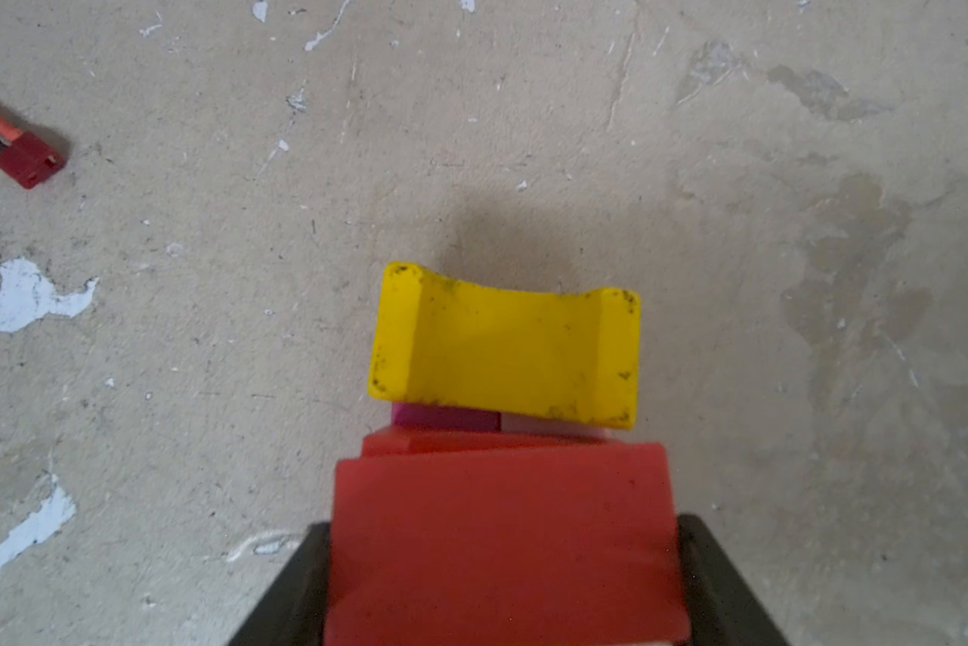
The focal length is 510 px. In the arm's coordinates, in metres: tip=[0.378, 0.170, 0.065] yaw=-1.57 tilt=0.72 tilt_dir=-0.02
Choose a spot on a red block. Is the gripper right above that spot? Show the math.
Red block: at (503, 560)
Where the gripper would land: (488, 555)
Offset right in the picture ≈ 0.002 m
Offset up in the picture ≈ 0.004 m
Picture right, in the arm's axes = (cos(yaw), sin(yaw)) = (cos(-1.57), sin(-1.57)) = (0.001, -1.000)
Picture up, in the arm's axes = (-sin(yaw), cos(yaw)) = (1.000, 0.001)
Move = offset right × picture right + offset up × picture up = 0.002 × (0.001, -1.000) + 0.004 × (1.000, 0.001) = (0.004, -0.002) m
Target = tip + move = (0.378, 0.170) + (0.004, -0.002) = (0.382, 0.168) m
Distance to move = √(0.004² + (-0.002)²) = 0.004 m
Lined up (within 0.02 m)? 0.004 < 0.02, so yes
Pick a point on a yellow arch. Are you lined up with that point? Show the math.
Yellow arch: at (503, 346)
Where the gripper would land: (488, 555)
Offset right in the picture ≈ 0.004 m
Offset up in the picture ≈ 0.039 m
Picture right, in the arm's axes = (cos(yaw), sin(yaw)) = (cos(-1.57), sin(-1.57)) = (0.001, -1.000)
Picture up, in the arm's axes = (-sin(yaw), cos(yaw)) = (1.000, 0.001)
Move = offset right × picture right + offset up × picture up = 0.004 × (0.001, -1.000) + 0.039 × (1.000, 0.001) = (0.039, -0.004) m
Target = tip + move = (0.378, 0.170) + (0.039, -0.004) = (0.417, 0.166) m
Distance to move = √(0.039² + (-0.004)²) = 0.039 m
Lined up (within 0.02 m)? 0.039 ≥ 0.02, so no
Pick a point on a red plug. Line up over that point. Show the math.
Red plug: at (29, 166)
Where the gripper would land: (488, 555)
Offset right in the picture ≈ -0.137 m
Offset up in the picture ≈ 0.092 m
Picture right, in the arm's axes = (cos(yaw), sin(yaw)) = (cos(-1.57), sin(-1.57)) = (0.001, -1.000)
Picture up, in the arm's axes = (-sin(yaw), cos(yaw)) = (1.000, 0.001)
Move = offset right × picture right + offset up × picture up = -0.137 × (0.001, -1.000) + 0.092 × (1.000, 0.001) = (0.092, 0.137) m
Target = tip + move = (0.378, 0.170) + (0.092, 0.137) = (0.470, 0.307) m
Distance to move = √(0.092² + 0.137²) = 0.165 m
Lined up before the move (within 0.02 m)? 0.165 ≥ 0.02, so no
